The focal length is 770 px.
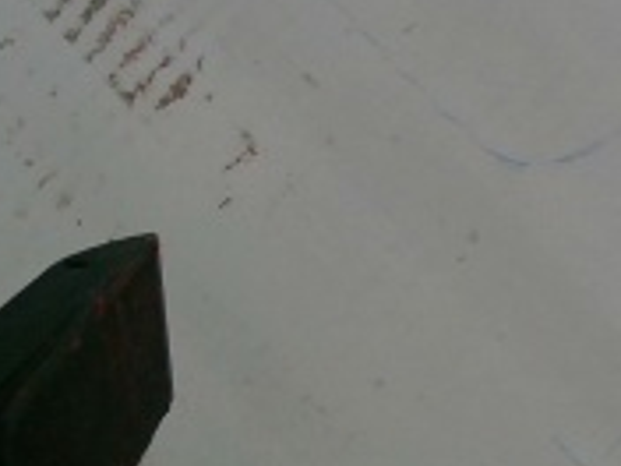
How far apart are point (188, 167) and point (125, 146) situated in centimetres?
2.7

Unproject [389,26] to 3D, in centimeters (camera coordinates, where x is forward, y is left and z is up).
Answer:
(30.1, -3.2, 8.1)

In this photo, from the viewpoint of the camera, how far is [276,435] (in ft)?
0.942

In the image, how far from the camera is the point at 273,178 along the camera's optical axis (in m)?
0.301

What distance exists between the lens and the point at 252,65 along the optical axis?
309mm

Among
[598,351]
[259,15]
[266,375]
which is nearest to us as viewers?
[598,351]

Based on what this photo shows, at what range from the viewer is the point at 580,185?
27.9cm

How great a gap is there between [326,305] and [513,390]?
7.6cm

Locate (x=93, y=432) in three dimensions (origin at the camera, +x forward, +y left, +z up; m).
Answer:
(0.082, 0.022, -0.020)

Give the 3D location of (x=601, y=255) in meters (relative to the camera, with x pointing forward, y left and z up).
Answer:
(0.274, -0.108, -0.009)

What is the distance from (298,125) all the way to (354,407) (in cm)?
11.0

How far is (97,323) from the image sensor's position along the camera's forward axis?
82 mm

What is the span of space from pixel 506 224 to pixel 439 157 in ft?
0.119

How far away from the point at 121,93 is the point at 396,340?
0.482ft

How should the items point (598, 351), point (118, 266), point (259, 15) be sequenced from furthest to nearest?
1. point (259, 15)
2. point (598, 351)
3. point (118, 266)

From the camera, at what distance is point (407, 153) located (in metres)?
0.293

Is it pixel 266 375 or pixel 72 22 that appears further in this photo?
pixel 72 22

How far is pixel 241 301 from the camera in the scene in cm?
29.7

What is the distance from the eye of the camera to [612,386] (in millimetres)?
267

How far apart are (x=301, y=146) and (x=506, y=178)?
80 mm

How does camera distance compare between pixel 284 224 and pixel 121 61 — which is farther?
pixel 121 61

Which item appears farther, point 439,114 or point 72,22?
point 72,22

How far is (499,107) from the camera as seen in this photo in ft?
0.947
